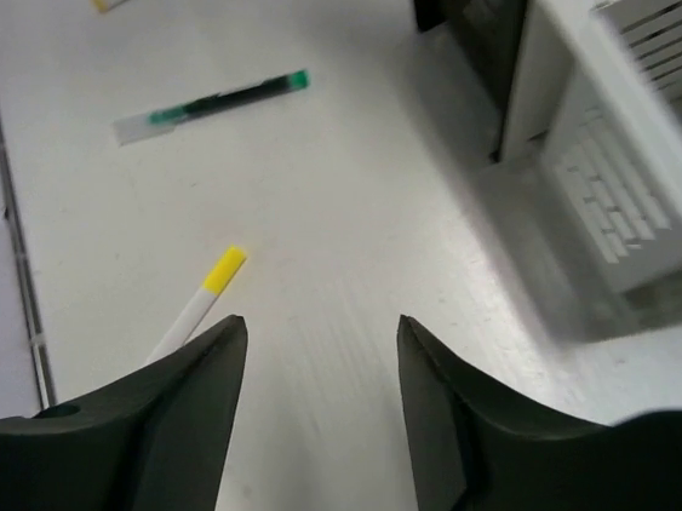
1. Does the camera see pixel (446, 408) at a greater distance than pixel (27, 115)?
no
2. From where the camera is, is pixel (618, 16) the more distant one compared to pixel (148, 213)?
no
3. From the camera, how far is pixel (6, 197)? I need it in metres.
0.347
4. Estimate the camera's range to pixel (216, 285). I need it in metres.
0.285
5. Checking: how far is pixel (435, 471) from my camera right now? I need it in metres.
0.090
6. If you measured straight from pixel (216, 285) to pixel (148, 213) with a ruler, what would you get? I need it in metres.
0.075
